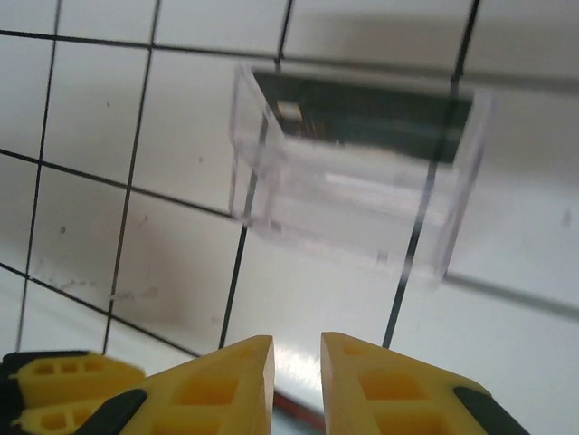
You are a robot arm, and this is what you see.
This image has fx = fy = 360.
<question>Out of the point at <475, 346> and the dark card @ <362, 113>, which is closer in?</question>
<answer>the dark card @ <362, 113></answer>
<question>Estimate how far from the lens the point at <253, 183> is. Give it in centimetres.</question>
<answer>about 22.2cm</answer>
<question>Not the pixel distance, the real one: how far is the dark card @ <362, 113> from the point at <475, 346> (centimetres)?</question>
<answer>about 12.9cm</answer>
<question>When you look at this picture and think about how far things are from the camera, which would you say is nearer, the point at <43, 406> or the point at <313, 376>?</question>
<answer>the point at <43, 406></answer>
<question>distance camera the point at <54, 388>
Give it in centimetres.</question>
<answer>about 17.7cm</answer>
